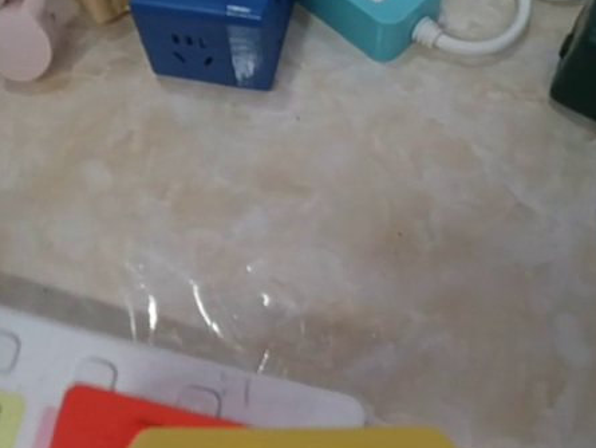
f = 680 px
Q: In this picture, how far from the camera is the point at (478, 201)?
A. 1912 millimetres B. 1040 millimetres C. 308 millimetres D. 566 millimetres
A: C
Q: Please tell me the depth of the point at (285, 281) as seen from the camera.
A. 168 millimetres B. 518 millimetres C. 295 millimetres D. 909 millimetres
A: C
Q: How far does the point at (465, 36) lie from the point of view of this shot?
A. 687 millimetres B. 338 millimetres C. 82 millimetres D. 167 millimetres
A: B
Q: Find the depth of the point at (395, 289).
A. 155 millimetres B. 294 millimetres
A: B
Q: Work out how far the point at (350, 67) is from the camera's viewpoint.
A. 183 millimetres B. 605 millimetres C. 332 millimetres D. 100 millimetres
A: C
